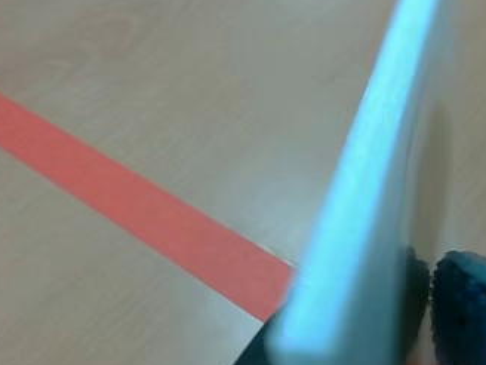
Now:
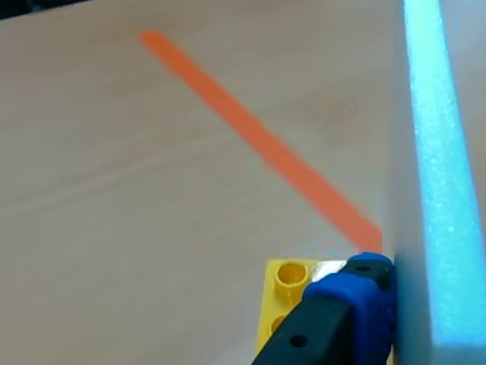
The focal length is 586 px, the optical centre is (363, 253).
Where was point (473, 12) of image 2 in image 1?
out of view
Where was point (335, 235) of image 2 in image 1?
[136, 250]
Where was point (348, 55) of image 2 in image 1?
out of view
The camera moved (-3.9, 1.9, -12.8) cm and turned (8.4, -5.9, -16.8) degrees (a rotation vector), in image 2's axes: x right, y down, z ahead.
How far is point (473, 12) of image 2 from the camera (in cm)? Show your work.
Same point in image 1: out of view, so can't triangulate
Estimated depth ≈ 52.7 cm
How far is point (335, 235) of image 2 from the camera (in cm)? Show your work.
Same point in image 1: (136, 250)
Lens distortion: small
Without the rotation = (136, 250) rotated by (-8.4, 5.9, 16.8) degrees = (200, 279)
Shift in x = 200 − 335 = -135 px
Pixels from centre = 200 − 363 = -163 px
Depth = (focal length × move right − pixels from centre × move ahead) ÷ shift = (586 × (-3.9) − (-163) × (-12.8)) ÷ (-135) = (-2285.4 − 2086.4) ÷ (-135) = -4371.8 ÷ (-135) = 32.4 cm
